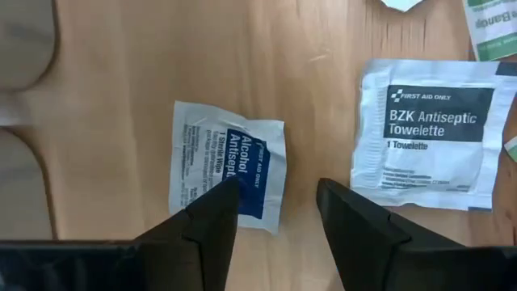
> A speaker who always confuses left and right asks for 'the right one' of the squarish BZK towelette sachet located at (427, 132) and the crinkled white alcohol antiseptic sachet located at (228, 165) in this picture. Which do they actually want, the crinkled white alcohol antiseptic sachet located at (228, 165) or the squarish BZK towelette sachet located at (427, 132)?
A) the squarish BZK towelette sachet
B) the crinkled white alcohol antiseptic sachet
B
> Turn this picture upside down. Is the squarish BZK towelette sachet located at (427, 132) then on the right or left of the crinkled white alcohol antiseptic sachet located at (228, 165)?
A) right
B) left
B
